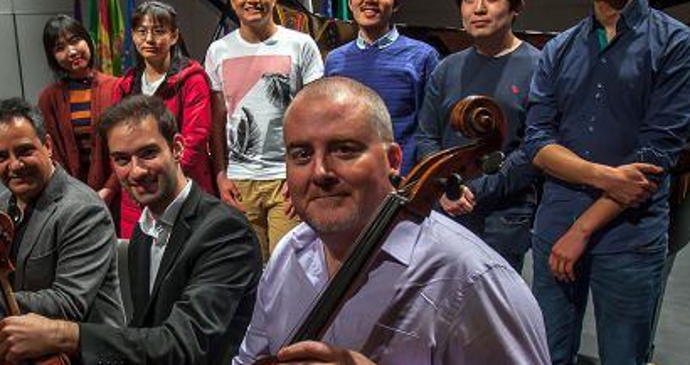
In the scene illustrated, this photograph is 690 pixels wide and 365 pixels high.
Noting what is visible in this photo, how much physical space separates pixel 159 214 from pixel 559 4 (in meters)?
8.70

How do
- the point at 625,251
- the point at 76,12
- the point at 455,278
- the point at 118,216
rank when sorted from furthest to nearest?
the point at 76,12, the point at 118,216, the point at 625,251, the point at 455,278

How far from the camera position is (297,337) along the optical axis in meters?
0.97

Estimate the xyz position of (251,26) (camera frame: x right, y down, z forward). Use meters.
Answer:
(-0.41, -0.68, 2.93)

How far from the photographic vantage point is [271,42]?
293cm

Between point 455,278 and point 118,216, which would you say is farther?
point 118,216

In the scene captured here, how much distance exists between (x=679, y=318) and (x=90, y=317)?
283 cm

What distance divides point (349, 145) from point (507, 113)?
1.39 metres

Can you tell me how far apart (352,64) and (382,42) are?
0.15 meters

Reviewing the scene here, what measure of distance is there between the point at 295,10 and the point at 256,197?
8.79 feet

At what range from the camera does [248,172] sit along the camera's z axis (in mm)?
2878

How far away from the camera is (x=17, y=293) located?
1.73m

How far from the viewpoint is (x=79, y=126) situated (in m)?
3.07

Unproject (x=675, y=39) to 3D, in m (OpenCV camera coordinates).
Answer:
(0.83, -0.36, 1.76)

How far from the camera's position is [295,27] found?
5.09m

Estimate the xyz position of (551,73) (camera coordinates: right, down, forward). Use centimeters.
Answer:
(58, -31, 197)

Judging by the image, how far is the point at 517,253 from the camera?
94.8 inches

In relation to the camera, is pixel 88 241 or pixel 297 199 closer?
pixel 297 199

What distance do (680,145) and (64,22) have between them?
2.59 metres

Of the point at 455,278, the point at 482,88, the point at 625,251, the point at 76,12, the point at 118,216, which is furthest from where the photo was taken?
the point at 76,12

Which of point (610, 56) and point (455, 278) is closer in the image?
point (455, 278)

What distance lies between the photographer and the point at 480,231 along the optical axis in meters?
2.43

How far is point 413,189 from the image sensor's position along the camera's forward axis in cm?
101
